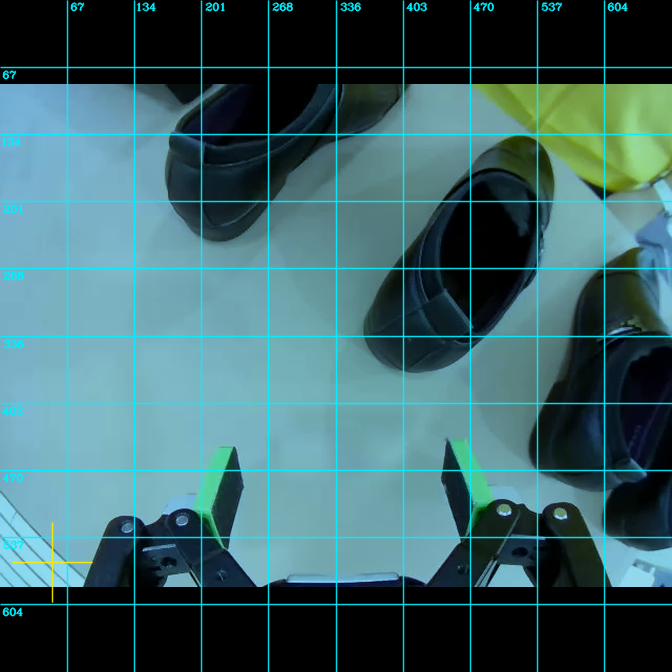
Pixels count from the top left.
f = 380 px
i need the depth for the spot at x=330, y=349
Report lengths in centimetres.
26.7
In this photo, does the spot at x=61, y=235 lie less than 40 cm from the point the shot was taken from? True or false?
True
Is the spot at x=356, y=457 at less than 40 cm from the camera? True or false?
True
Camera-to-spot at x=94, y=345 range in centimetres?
24.1
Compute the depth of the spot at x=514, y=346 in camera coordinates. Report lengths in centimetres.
28.9
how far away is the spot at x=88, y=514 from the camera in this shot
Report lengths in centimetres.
22.0
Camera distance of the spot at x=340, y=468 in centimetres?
25.5
